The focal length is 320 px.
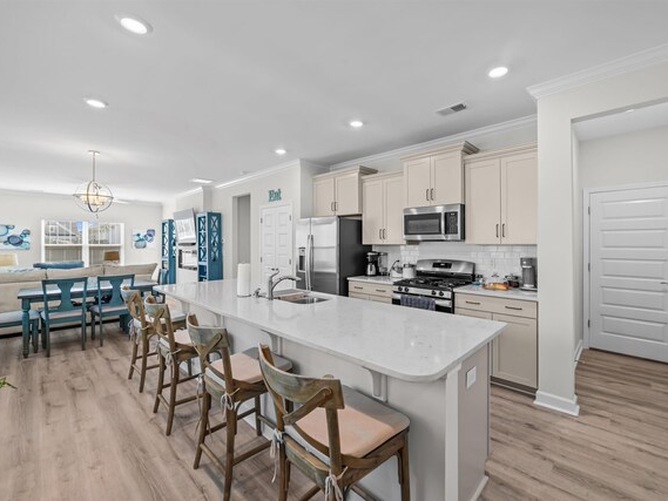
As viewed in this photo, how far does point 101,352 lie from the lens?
14.1 ft

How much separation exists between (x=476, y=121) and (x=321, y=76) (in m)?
1.88

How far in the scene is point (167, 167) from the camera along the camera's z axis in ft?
19.0

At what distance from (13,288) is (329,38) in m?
5.61

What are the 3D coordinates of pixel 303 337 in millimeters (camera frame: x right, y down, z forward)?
(-152, 440, 1637)

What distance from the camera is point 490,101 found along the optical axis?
2993 millimetres

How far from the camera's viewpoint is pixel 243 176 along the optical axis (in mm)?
6512

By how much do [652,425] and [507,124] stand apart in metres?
3.01

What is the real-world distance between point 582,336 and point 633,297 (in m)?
0.75

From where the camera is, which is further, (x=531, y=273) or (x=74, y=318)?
(x=74, y=318)

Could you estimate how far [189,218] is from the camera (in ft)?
26.5

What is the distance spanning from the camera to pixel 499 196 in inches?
130

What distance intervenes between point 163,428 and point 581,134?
5.36 m

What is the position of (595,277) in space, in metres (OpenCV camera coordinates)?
(3.39, 0.35, 4.04)

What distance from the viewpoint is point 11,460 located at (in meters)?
2.16

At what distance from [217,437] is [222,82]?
2.80 metres

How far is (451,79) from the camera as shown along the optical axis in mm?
2606

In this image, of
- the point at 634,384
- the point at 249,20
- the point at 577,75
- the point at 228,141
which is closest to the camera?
the point at 249,20

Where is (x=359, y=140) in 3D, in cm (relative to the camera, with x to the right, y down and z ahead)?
(35, -145, 421)

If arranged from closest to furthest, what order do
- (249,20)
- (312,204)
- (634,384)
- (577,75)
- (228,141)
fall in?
(249,20) < (577,75) < (634,384) < (228,141) < (312,204)

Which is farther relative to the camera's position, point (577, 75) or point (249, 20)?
point (577, 75)

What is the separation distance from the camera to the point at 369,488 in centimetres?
168

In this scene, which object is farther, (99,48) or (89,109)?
(89,109)
